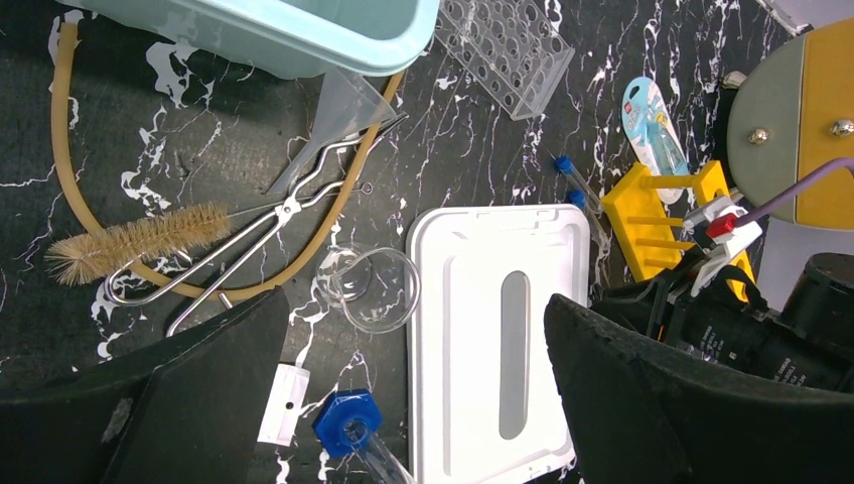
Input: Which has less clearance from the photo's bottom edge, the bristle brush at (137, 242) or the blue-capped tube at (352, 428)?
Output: the blue-capped tube
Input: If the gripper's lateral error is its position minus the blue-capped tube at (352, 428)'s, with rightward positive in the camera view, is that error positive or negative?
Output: positive
